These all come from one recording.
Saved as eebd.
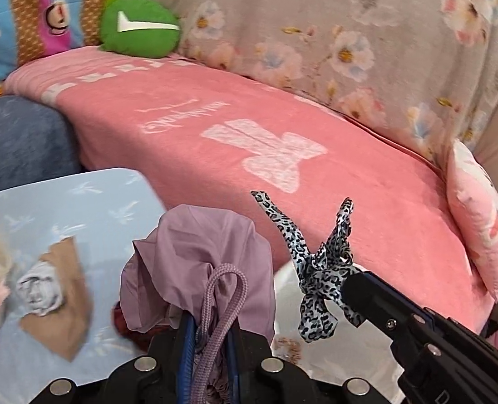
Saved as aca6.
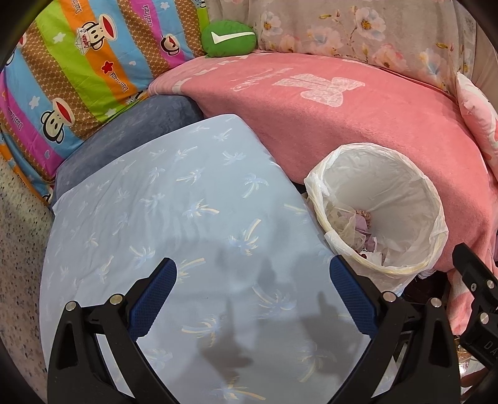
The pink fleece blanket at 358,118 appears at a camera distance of 33.1 centimetres.
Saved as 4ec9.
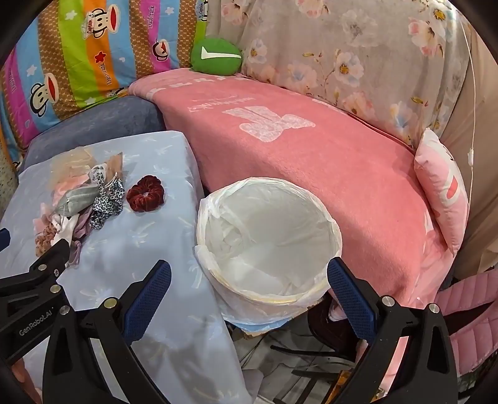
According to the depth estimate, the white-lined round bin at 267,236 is 48.3 centimetres from the camera.
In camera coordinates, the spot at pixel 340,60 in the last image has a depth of 62.9 centimetres.
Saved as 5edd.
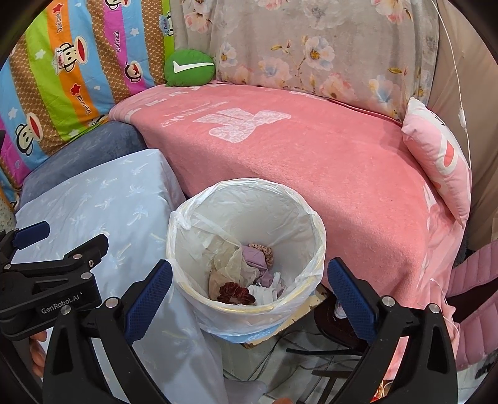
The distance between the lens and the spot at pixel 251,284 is 39.7 centimetres.
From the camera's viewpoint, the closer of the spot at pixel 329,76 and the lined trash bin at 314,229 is the lined trash bin at 314,229.
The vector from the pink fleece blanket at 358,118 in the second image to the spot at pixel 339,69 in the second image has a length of 42.7 centimetres.
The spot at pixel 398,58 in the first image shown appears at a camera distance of 74.0 centimetres.
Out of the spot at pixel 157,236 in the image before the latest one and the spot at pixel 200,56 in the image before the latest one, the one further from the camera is the spot at pixel 200,56 in the image before the latest one.
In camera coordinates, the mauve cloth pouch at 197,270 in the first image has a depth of 11.3 centimetres.
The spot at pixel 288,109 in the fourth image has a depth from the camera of 61.7 centimetres.
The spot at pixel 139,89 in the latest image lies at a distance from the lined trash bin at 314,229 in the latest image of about 128.4 centimetres.
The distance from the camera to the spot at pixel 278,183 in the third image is 38.9 centimetres.
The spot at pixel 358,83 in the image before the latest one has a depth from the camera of 64.7 centimetres.
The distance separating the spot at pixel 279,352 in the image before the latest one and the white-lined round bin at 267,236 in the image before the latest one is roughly 69.7 centimetres.
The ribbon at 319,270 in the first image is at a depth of 15.6 centimetres.
